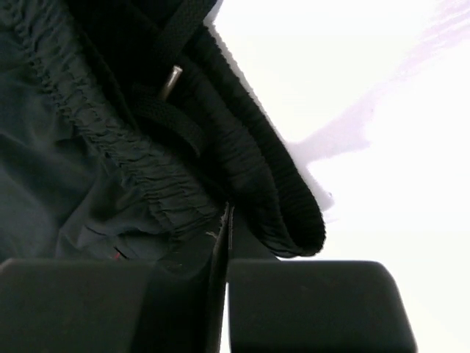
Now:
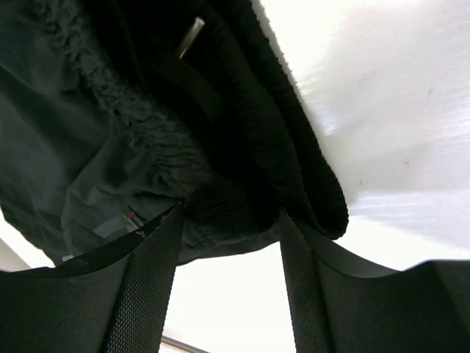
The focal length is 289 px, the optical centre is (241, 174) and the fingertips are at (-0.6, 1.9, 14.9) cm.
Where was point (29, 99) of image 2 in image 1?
[18, 157]
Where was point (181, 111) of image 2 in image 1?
[171, 147]
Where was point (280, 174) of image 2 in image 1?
[262, 195]
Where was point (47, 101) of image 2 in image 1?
[38, 155]
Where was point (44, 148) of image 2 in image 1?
[34, 202]
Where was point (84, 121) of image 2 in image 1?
[72, 169]
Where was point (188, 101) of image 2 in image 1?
[173, 138]
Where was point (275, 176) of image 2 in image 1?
[255, 199]
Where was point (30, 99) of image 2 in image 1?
[20, 156]
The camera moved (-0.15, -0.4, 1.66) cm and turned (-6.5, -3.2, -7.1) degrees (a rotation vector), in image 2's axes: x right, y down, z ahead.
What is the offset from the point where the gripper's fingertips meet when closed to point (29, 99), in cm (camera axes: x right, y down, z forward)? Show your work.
Same point in image 1: (18, 157)
Lens distortion: small
With the camera's turn undone = (18, 157) rotated by (6.5, 3.2, 7.1) degrees = (45, 99)
Parallax in x = 45 - 29 = 16 px
Pixels from centre = 45 - 241 = -196 px
Depth = (focal length × move right - pixels from centre × move ahead) / parallax = (289 × (-0.15) - (-196) × 1.66) / 16 = (-43.35 - (-325.36)) / 16 = 282.01 / 16 = 17.6 cm
Right of the camera ≈ -13.1 cm
Down from the camera ≈ -4.6 cm
From the fingertips = (right, down, depth) - fingertips = (-13.1, -4.6, 17.6) - (-0.6, 1.9, 14.9) = (-12.5, -6.5, 2.7) cm
Between the fingers? no
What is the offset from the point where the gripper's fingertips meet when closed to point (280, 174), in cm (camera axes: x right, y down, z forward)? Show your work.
Same point in image 1: (262, 195)
Lens distortion: small
With the camera's turn undone = (262, 195) rotated by (6.5, 3.2, 7.1) degrees = (277, 166)
Parallax in y = 166 - 174 = -8 px, too small to triangulate
Depth by eye ≈ 13.7 cm
Right of the camera = (x - centre x) × depth / focal length = (280 - 241) × 13.7 / 289 = 1.8 cm
Down from the camera = (y - centre y) × depth / focal length = (174 - 174) × 13.7 / 289 = 0.0 cm
From the fingertips = (right, down, depth) - fingertips = (1.8, 0.0, 13.7) - (-0.6, 1.9, 14.9) = (2.4, -1.9, -1.2) cm
Between the fingers? no
